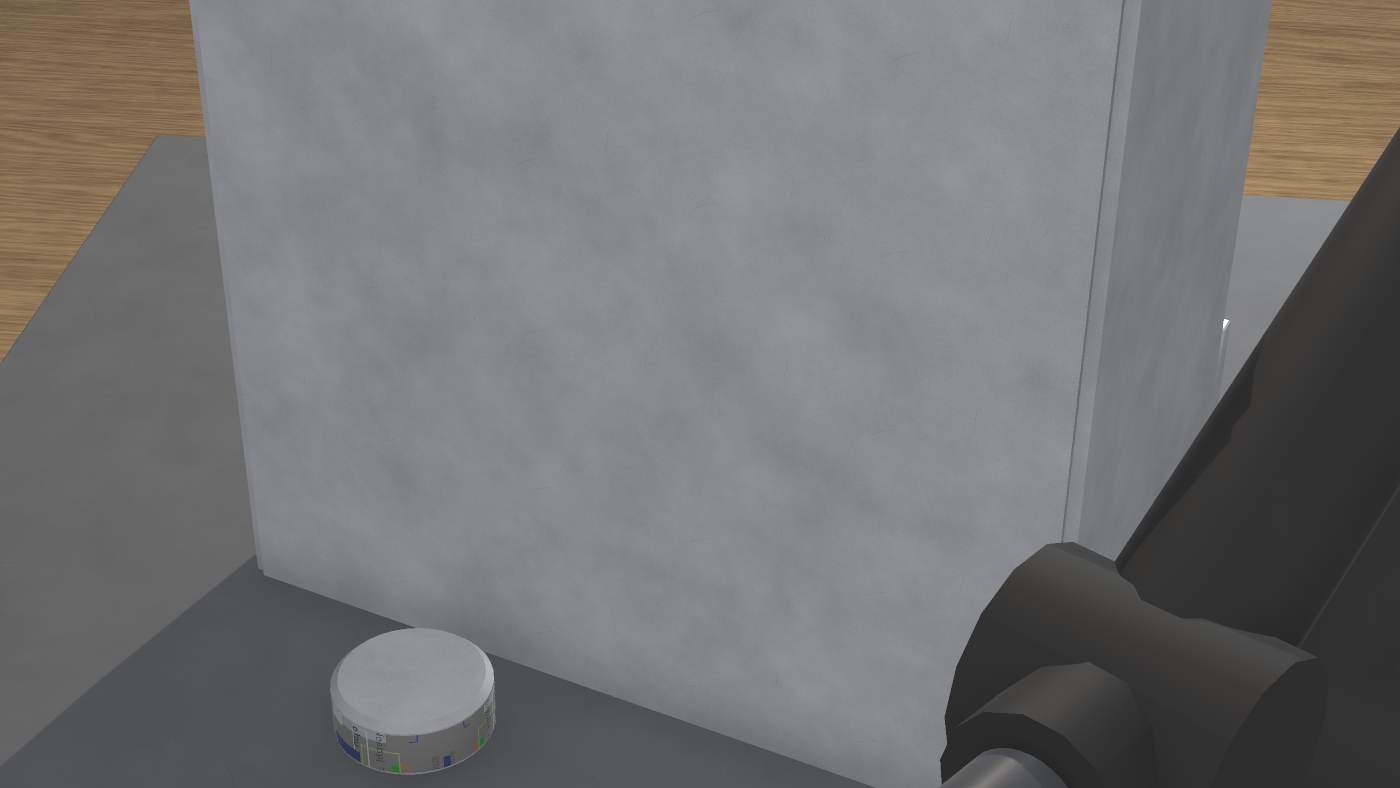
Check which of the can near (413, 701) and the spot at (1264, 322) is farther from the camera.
spot at (1264, 322)
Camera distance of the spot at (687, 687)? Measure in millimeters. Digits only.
1206
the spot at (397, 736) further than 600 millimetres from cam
yes
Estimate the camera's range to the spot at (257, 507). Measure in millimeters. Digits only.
1298
